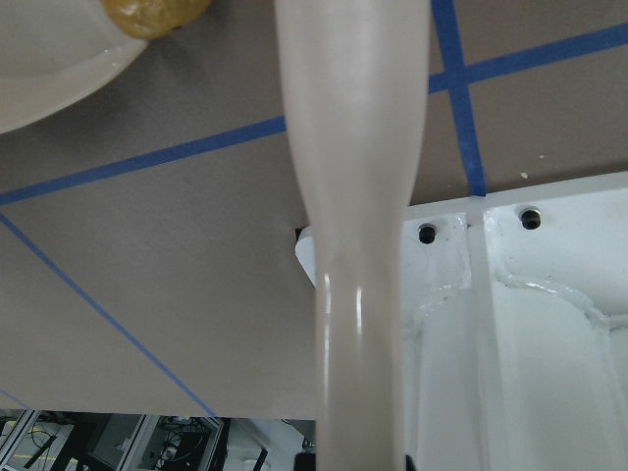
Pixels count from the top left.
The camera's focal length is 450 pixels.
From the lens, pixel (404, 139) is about 14.7 centimeters away.
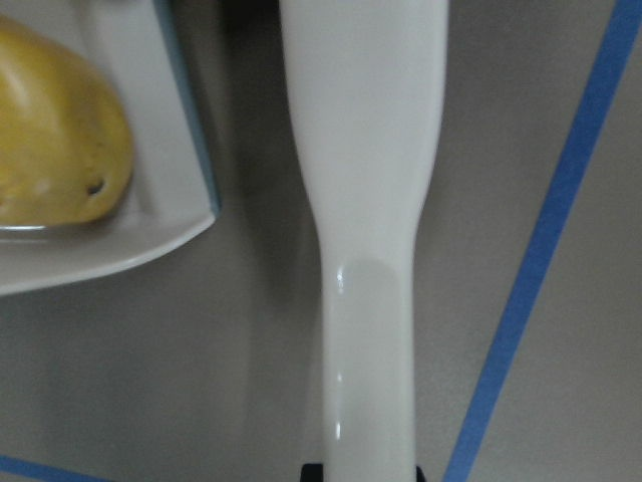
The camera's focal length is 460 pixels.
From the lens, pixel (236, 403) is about 20.3 centimeters away.
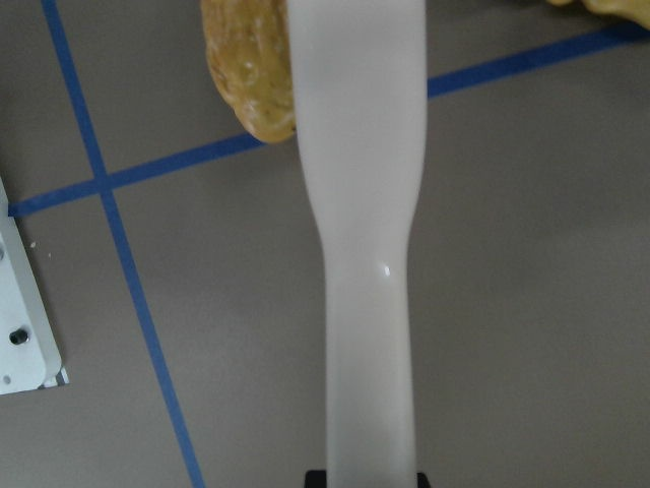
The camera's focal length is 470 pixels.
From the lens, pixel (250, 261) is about 29.0 centimeters away.
